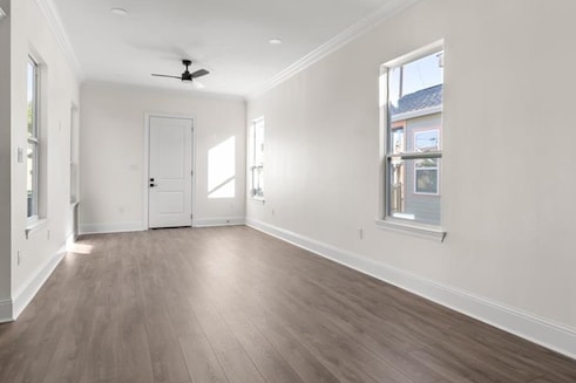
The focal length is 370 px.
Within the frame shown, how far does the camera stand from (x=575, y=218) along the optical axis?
220 cm

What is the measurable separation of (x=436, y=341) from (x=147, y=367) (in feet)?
5.90

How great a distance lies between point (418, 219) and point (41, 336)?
314 cm

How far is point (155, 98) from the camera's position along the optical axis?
735 cm

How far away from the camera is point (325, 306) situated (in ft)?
10.1

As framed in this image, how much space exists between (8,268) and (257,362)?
6.54ft

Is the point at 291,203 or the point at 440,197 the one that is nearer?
the point at 440,197

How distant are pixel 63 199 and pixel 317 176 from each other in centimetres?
343

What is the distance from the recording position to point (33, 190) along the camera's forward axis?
3869 millimetres

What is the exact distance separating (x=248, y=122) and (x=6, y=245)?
5727mm

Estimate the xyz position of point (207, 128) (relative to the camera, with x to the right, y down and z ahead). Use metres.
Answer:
(-1.67, -1.31, 7.76)

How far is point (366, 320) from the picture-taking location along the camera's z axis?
277cm

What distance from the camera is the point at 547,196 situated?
236cm

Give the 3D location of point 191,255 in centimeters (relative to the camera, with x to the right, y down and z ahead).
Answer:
(-128, 87, 499)

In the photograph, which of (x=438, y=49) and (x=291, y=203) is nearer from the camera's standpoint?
(x=438, y=49)

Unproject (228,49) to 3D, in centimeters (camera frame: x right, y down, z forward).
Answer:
(-80, -191, 508)

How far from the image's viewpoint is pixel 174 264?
4544 mm

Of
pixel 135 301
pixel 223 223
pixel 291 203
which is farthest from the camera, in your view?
pixel 223 223

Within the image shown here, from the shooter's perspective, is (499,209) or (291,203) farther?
(291,203)

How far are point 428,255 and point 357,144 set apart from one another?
1.59 m

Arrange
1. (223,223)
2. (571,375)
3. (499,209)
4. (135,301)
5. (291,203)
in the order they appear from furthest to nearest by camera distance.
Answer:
(223,223), (291,203), (135,301), (499,209), (571,375)

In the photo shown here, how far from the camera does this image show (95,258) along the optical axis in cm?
487

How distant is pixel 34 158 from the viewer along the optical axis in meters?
3.85
